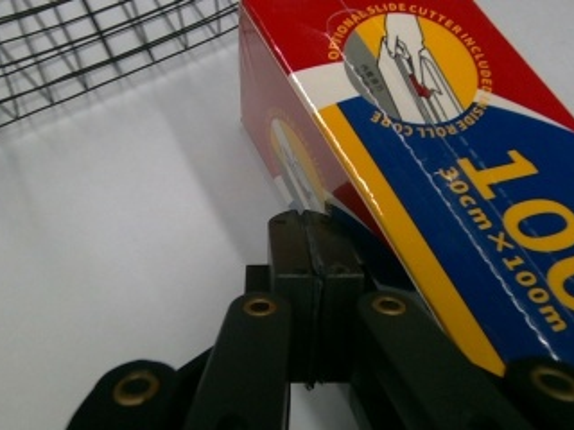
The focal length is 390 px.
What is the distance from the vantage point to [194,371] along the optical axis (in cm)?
6.4

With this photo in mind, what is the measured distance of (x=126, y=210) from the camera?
5.01 inches

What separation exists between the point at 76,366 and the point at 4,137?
3.30 inches

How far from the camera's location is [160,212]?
0.420 feet

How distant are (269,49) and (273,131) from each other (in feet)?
0.073

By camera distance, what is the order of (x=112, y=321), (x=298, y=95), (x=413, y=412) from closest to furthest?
(x=413, y=412) < (x=298, y=95) < (x=112, y=321)

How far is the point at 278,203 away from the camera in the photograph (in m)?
0.133

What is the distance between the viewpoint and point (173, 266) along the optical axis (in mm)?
123

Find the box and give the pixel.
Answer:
(465, 180)

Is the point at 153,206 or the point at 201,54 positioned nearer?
the point at 153,206

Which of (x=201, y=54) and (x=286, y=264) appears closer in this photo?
(x=286, y=264)

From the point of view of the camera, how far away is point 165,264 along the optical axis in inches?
4.84

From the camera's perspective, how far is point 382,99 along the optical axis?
0.249 ft

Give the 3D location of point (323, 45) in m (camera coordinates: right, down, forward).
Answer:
(0.007, -0.034, 0.078)

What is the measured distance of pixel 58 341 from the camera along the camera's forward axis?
11.3 cm

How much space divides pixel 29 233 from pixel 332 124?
0.348 ft

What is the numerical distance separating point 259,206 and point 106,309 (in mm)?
58

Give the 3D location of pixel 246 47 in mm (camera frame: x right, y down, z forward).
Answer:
(-9, -37, 86)
